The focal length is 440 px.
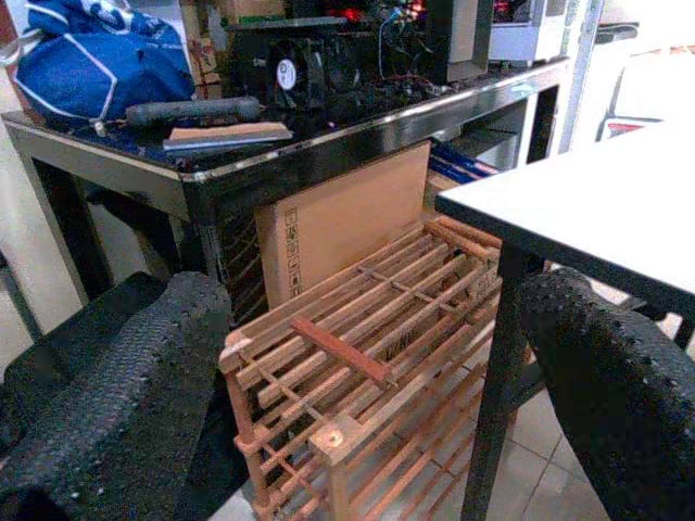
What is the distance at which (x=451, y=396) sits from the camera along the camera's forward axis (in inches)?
27.44

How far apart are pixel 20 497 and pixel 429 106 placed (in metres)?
0.853

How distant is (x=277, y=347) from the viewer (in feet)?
2.055

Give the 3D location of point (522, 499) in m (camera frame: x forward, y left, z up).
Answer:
(0.847, -0.336, -0.476)

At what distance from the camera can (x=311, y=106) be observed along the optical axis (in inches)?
29.73

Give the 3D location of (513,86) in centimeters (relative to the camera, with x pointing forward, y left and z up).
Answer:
(108.0, -40.3, 41.2)

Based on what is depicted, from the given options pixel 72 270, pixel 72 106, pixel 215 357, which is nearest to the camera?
pixel 215 357

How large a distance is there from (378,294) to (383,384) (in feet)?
0.624

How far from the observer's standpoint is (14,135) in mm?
879

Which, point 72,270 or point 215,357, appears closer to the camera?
point 215,357

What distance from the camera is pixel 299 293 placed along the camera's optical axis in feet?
2.399

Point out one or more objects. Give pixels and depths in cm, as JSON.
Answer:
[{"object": "wooden rack", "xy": [370, 359], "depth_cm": 53.8}]

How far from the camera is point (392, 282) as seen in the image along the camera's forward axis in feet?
2.324

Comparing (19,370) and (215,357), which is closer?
(215,357)

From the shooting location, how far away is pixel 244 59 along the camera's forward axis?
3.203 ft

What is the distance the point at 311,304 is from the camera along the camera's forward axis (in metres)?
0.656

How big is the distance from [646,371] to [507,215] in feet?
1.057

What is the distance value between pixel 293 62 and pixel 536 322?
73.9cm
